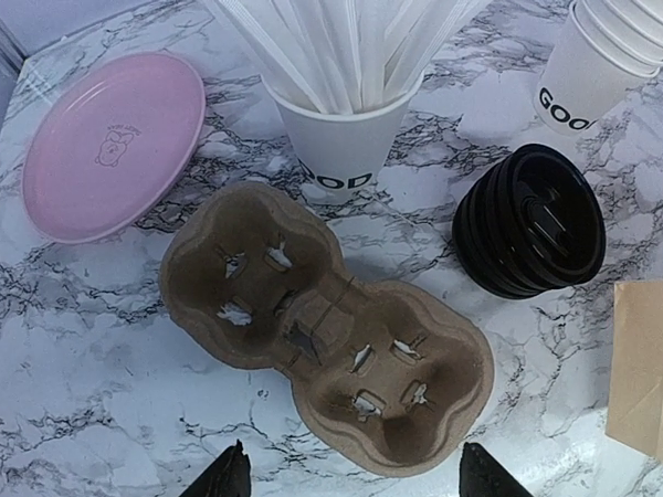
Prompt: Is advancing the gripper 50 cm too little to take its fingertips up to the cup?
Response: nope

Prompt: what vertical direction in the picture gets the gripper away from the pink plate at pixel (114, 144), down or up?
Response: down

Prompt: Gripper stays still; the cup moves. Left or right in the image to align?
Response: left

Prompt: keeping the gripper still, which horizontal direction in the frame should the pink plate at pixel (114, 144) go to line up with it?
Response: right

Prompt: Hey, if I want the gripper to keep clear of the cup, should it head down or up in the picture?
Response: down

